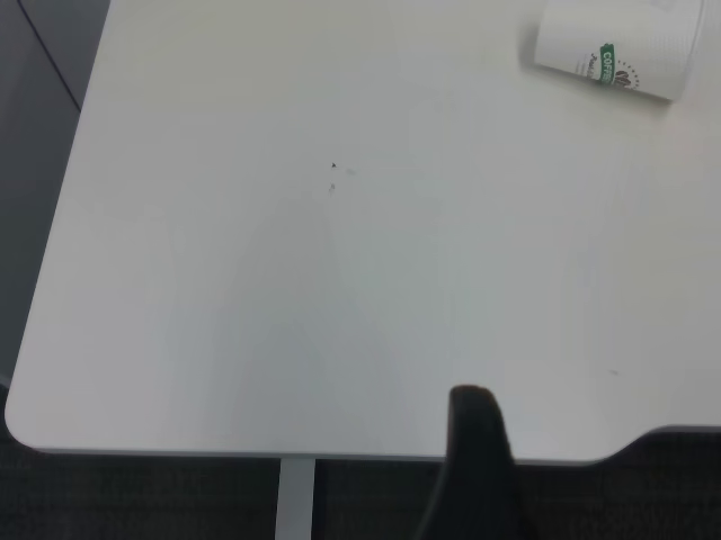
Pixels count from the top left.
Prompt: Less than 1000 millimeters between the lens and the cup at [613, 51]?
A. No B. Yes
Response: B

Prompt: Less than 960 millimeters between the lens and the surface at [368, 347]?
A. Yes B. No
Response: A

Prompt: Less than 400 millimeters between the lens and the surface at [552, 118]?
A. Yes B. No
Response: B

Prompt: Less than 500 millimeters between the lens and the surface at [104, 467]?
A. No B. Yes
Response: A

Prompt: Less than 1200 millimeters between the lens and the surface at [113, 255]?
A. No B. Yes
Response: B

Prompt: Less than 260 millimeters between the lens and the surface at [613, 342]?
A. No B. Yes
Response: A

